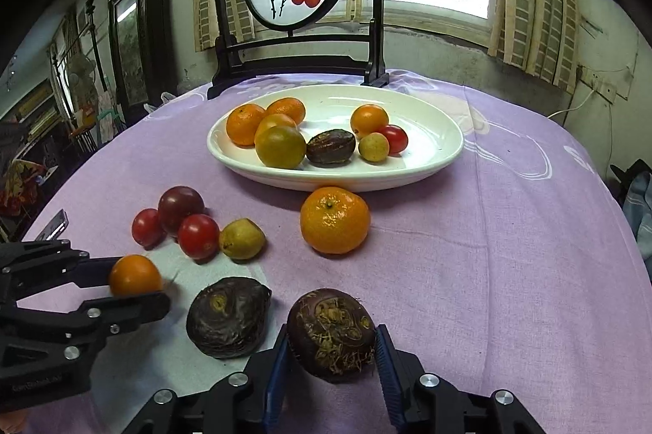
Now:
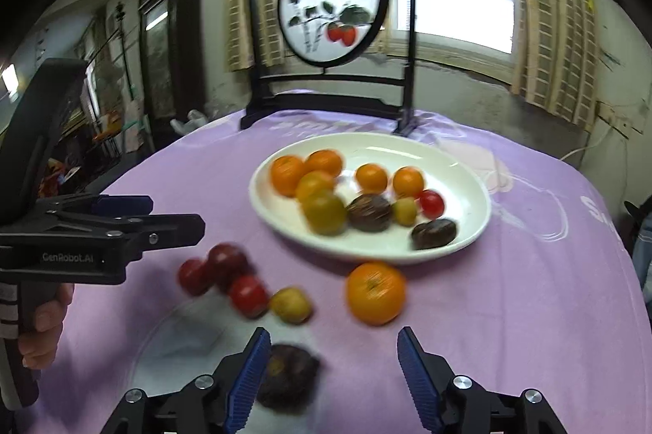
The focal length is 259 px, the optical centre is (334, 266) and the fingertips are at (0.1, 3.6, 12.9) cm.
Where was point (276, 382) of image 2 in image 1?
[216, 319]
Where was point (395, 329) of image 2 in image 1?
[360, 261]
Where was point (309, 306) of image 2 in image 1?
[262, 239]
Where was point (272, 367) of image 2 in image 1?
[213, 302]
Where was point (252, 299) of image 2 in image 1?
[199, 237]
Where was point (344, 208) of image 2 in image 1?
[304, 143]
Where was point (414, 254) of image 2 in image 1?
[375, 174]
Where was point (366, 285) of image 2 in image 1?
[321, 208]
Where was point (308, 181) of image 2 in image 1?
[266, 123]
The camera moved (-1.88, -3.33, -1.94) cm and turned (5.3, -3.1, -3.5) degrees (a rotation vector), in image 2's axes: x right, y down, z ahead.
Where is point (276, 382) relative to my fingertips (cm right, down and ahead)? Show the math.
In image 1: (216, 319)
Lens distortion: small
Corrected for the turn = (216, 319) rotated by (-5.3, 3.1, 3.5) degrees = (226, 336)
Disparity in x = 226 - 276 = -50 px
Pixels from centre = 226 - 334 = -108 px
Depth = (focal length * move right - pixels from centre * move ahead) / disparity = (259 * (-1.88) - (-108) * (-1.94)) / (-50) = (-486.92 - 209.52) / (-50) = -696.44 / (-50) = 13.9 cm
Right of the camera: about -3.4 cm
Down from the camera: about 6.8 cm
Offset = (right, down, depth) - fingertips = (-3.4, 6.8, 13.9) - (0.1, 3.6, 12.9) = (-3.5, 3.2, 1.0) cm
Is that point where the fingertips would close? no
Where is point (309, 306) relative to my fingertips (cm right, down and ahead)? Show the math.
In image 1: (262, 239)
Lens distortion: small
Corrected for the turn = (262, 239) rotated by (-5.3, 3.1, 3.5) degrees = (278, 259)
Disparity in y = 259 - 306 = -47 px
Pixels from centre = 259 - 266 = -7 px
Depth = (focal length * move down - pixels from centre * move ahead) / disparity = (259 * (-3.33) - (-7) * (-1.94)) / (-47) = (-862.47 - 13.58) / (-47) = -876.05 / (-47) = 18.6 cm
Right of the camera = (x - centre x) * depth / focal length = (309 - 334) * 18.6 / 259 = -1.8 cm
Down from the camera = (y - centre y) * depth / focal length = (306 - 266) * 18.6 / 259 = 2.9 cm
Offset = (right, down, depth) - fingertips = (-1.8, 2.9, 18.6) - (0.1, 3.6, 12.9) = (-1.9, -0.7, 5.7) cm
Is that point where the fingertips would close? no
